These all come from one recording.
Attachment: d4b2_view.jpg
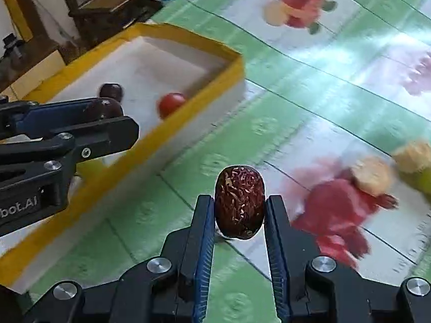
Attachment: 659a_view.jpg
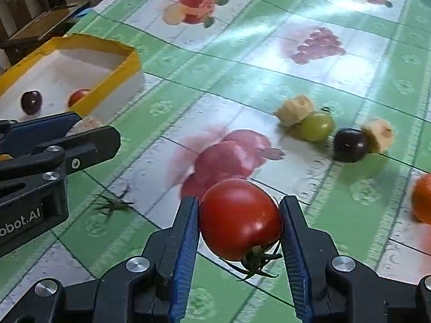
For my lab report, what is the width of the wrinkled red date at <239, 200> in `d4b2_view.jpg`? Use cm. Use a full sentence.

The wrinkled red date at <239, 200> in `d4b2_view.jpg` is approximately 1.9 centimeters in width.

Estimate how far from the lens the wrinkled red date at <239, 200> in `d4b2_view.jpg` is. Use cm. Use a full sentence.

The image puts the wrinkled red date at <239, 200> in `d4b2_view.jpg` at a depth of 11.4 centimeters.

